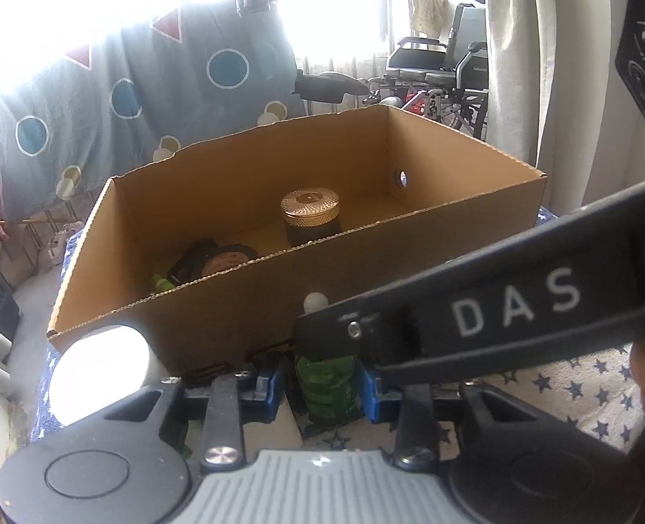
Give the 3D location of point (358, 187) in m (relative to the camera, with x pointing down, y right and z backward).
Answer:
(-0.090, 0.043, -0.390)

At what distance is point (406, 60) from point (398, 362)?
1.855m

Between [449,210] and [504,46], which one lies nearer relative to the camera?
[449,210]

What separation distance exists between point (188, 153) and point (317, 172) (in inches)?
5.56

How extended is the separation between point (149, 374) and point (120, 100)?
5.618 ft

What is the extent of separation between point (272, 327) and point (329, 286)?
3.5cm

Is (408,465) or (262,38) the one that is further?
(262,38)

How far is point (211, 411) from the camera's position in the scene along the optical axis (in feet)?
0.248

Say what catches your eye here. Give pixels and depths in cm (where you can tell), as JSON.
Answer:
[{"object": "cardboard box", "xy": [229, 326], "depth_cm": 15.0}, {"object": "small green dropper bottle", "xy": [326, 379], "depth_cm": 15.5}, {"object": "white-topped cylinder", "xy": [100, 366], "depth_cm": 10.2}, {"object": "wheelchair", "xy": [437, 69]}]

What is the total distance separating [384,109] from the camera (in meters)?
0.346

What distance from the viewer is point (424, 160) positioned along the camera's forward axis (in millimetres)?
325

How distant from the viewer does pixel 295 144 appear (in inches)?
13.09

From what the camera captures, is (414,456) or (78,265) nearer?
(414,456)

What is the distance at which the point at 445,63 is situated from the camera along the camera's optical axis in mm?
1535

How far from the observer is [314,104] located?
1803mm

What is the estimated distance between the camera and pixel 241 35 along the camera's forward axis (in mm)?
1367

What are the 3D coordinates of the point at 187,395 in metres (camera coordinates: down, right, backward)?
(0.040, -0.041, -0.088)

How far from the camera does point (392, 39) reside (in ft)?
5.662
